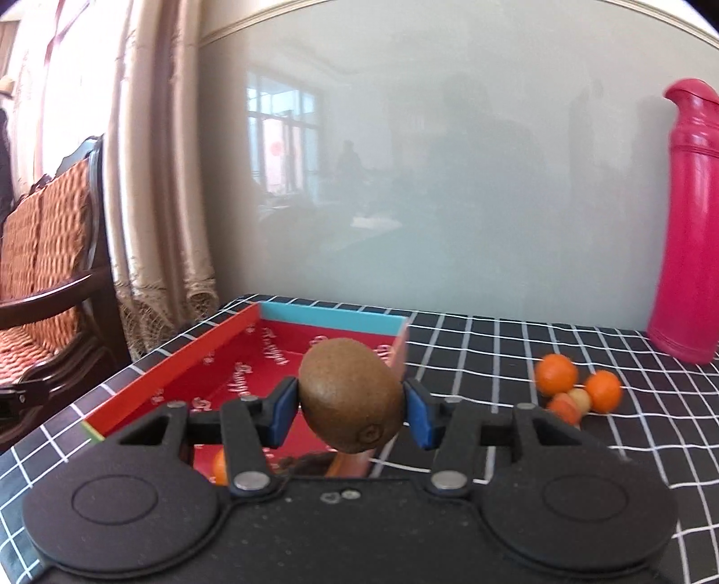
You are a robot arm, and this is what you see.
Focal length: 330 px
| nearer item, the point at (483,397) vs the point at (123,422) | The point at (123,422). |
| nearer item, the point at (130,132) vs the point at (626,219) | The point at (626,219). |
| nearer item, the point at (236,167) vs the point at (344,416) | The point at (344,416). |
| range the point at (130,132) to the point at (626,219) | 82 cm. |
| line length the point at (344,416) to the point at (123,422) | 19 cm. |
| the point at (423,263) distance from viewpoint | 50 cm. |
